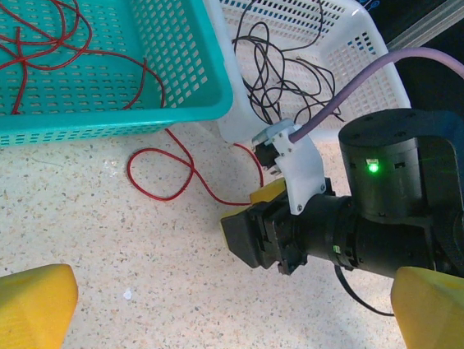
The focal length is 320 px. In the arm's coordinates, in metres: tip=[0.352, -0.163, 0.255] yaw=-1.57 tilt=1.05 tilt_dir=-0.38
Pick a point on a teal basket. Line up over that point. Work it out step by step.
Teal basket: pixel (147, 14)
Where the gripper would land: (85, 309)
Gap right in the picture ≈ -0.002 m
Gap up in the picture ≈ 0.322 m
Picture right, in the arm's axes = (cos(yaw), sin(yaw)) = (cos(-1.57), sin(-1.57)) = (0.001, -1.000)
Picture up, in the arm's axes = (-sin(yaw), cos(yaw)) = (1.000, 0.001)
Move = gap right · picture right + gap up · picture up = -0.002 · (0.001, -1.000) + 0.322 · (1.000, 0.001) = (0.322, 0.002) m
New position = tip + move = (0.352, -0.163) + (0.322, 0.002) = (0.674, -0.161) m
Distance to move = √(0.322² + 0.002²) = 0.322 m
Lined up before moving (within 0.02 m)? 0.322 ≥ 0.02, so no
